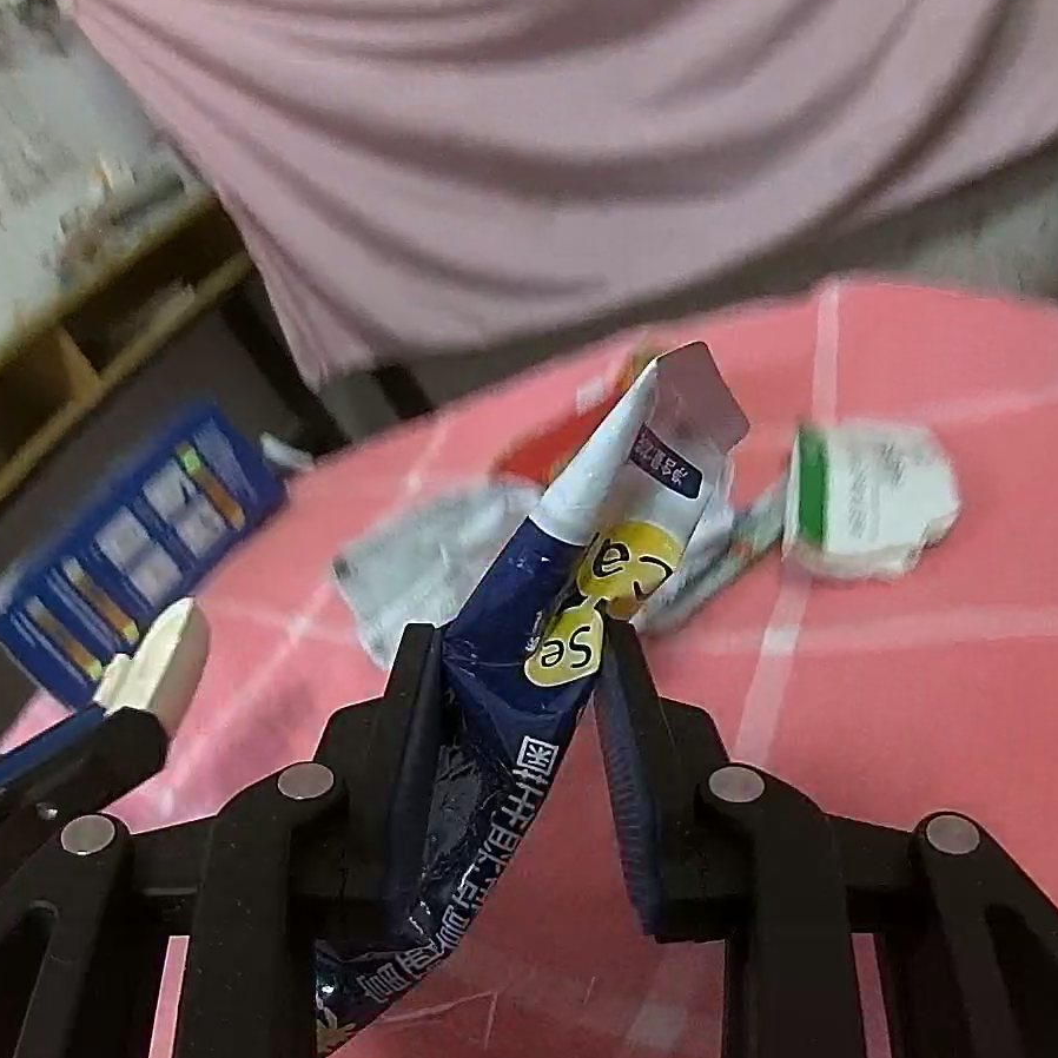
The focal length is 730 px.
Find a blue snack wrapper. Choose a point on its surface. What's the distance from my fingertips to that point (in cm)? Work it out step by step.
Where the fingertips would meet: pixel (515, 658), depth ~ 12.9 cm
Blue snack wrapper: pixel (610, 529), depth ~ 11.5 cm
Ahead = object depth - fingertip depth = 11.5 - 12.9 = -1.4 cm
Right of the fingertips ~ 1.5 cm
Down from the fingertips ~ -2.5 cm
Straight-line distance = sqrt(ahead**2 + right**2 + down**2) = sqrt((-1.4)**2 + 1.5**2 + (-2.5)**2) = 3.2 cm
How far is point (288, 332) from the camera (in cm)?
121.9
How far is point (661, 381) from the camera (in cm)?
12.2
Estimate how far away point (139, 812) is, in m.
0.241
